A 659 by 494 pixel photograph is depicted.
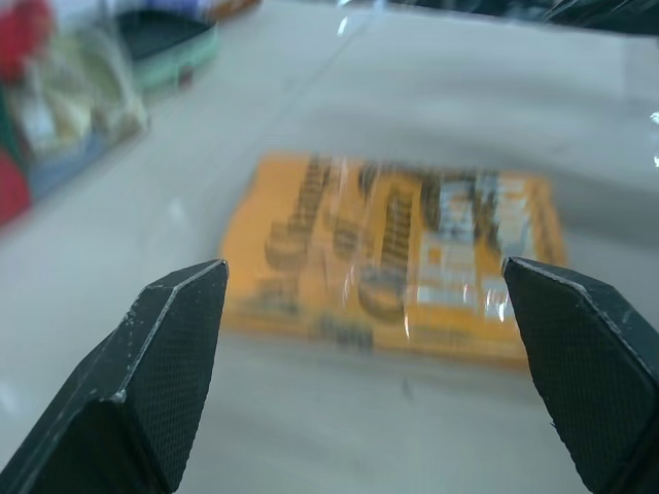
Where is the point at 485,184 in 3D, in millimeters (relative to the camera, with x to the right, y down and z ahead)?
(115, -47, 301)

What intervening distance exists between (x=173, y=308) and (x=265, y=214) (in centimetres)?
21.0

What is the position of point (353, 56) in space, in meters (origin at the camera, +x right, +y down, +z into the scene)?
(0.030, -0.242, 0.512)

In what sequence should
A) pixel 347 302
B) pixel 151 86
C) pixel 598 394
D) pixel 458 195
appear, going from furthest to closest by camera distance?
pixel 151 86
pixel 458 195
pixel 347 302
pixel 598 394

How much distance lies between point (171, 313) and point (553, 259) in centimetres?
25.0

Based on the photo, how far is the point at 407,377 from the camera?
0.742 ft

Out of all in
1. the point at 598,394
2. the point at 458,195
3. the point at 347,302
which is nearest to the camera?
the point at 598,394

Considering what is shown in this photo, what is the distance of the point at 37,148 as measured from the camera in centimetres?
31.9

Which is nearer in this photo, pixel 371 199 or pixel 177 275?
pixel 177 275

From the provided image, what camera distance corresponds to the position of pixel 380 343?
0.755 ft

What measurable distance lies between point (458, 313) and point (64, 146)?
0.336 metres

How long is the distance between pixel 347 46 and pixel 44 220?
1.339ft

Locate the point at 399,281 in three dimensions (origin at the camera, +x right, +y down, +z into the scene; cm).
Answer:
(4.1, 2.0, 24.1)

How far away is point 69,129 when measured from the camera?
339mm

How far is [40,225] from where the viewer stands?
1.020 feet

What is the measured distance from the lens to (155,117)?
416 millimetres

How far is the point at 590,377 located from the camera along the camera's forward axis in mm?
68

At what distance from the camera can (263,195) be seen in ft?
0.947

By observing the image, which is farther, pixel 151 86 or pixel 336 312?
pixel 151 86

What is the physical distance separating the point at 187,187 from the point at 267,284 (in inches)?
5.75

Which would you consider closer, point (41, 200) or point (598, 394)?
point (598, 394)

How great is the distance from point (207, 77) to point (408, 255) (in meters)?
0.357

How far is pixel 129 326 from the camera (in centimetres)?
6.5
